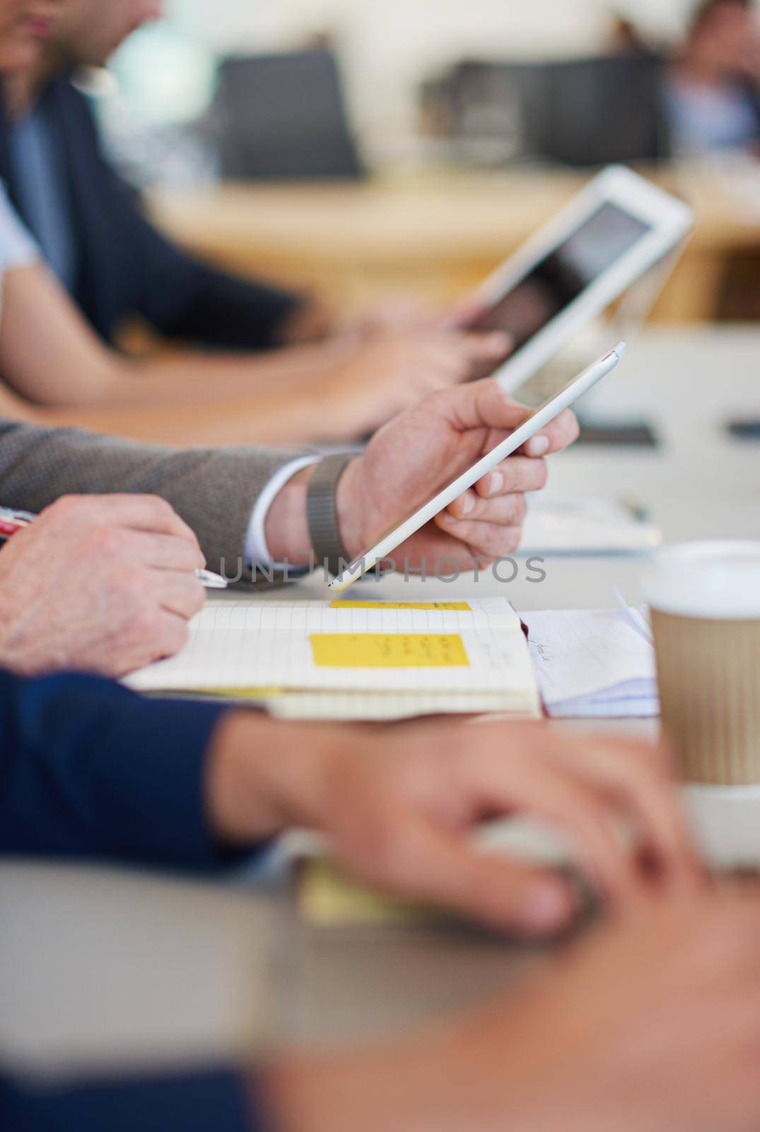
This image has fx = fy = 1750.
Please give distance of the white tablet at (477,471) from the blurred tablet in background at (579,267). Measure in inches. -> About 17.5 in.
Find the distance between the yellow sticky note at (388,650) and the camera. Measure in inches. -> About 32.9 in.
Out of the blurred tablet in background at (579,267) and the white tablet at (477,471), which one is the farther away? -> The blurred tablet in background.
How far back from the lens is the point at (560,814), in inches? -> About 24.9 in.
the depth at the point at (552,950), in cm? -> About 62.1 cm.
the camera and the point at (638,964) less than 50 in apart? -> Yes.
